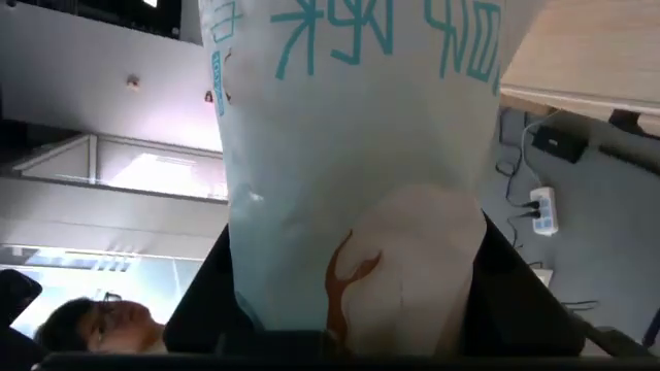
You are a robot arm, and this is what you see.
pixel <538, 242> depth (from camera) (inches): 49.1
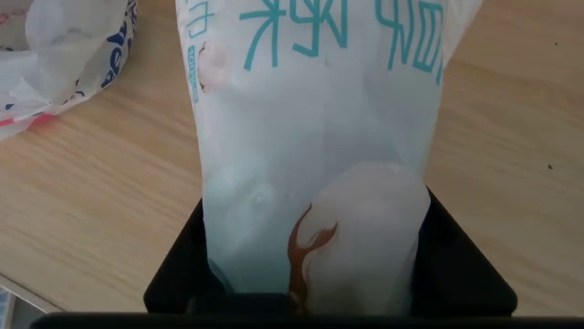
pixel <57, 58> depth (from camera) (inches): 6.1
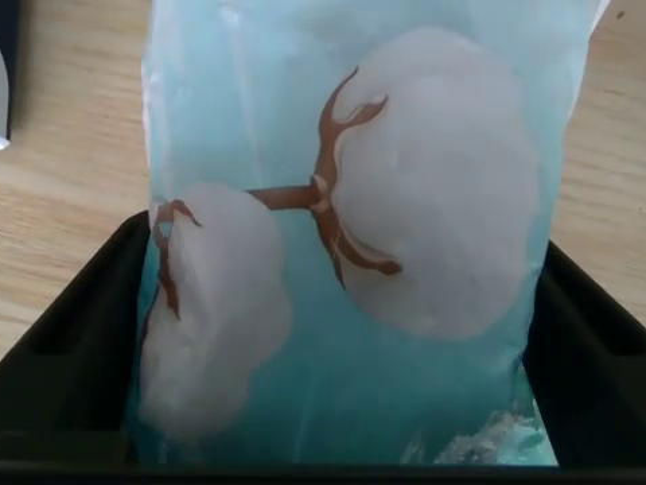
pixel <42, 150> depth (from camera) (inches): 5.4
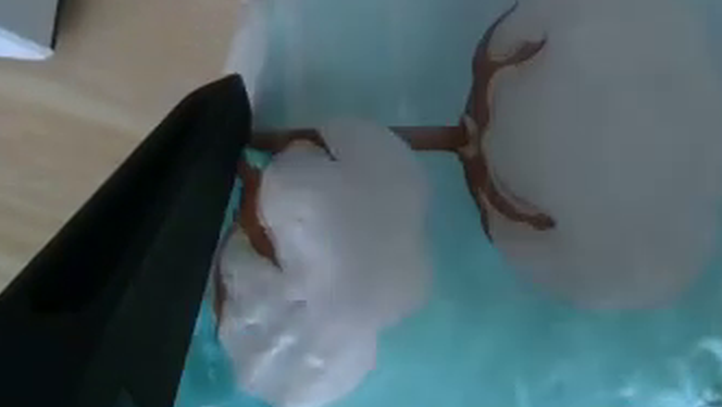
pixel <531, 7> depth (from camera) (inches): 4.1
